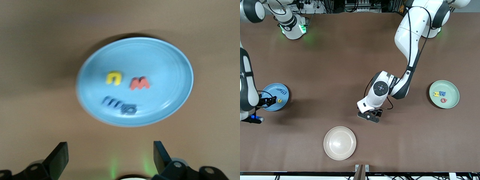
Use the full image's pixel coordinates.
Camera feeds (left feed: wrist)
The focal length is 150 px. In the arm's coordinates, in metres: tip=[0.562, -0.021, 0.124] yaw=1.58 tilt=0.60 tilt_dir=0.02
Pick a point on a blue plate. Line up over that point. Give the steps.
Blue plate: pixel (161, 63)
Spot straight below the gripper: (113, 80)
Gap right in the picture ~ 0.081 m
Gap up in the picture ~ 0.027 m
Picture right, in the arm's axes = (cos(yaw), sin(yaw)) = (cos(1.58), sin(1.58)) = (-0.009, 1.000)
Picture up, in the arm's axes = (-sin(yaw), cos(yaw)) = (-1.000, -0.009)
Move = gap right * picture right + gap up * picture up = 0.081 * (-0.009, 1.000) + 0.027 * (-1.000, -0.009) = (-0.028, 0.081) m
New position = tip + move = (0.562, -0.021) + (-0.028, 0.081) = (0.534, 0.060) m
Length of the move = sqrt((-0.028)**2 + 0.081**2) = 0.086 m
Lined up to begin with (within 0.02 m)? 0.086 >= 0.02, so no
